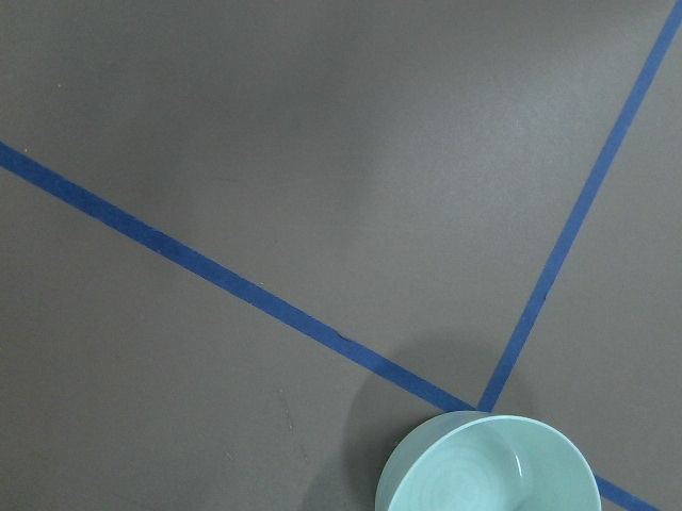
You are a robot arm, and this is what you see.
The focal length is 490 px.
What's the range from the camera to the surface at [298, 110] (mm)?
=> 265 millimeters.
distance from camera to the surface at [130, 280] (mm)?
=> 248 millimeters.
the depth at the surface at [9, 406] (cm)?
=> 23.5 centimeters.
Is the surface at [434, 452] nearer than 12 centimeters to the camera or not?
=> No.
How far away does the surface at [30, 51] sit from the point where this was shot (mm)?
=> 238 millimeters.
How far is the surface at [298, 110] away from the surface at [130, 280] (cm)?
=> 12.4 centimeters.
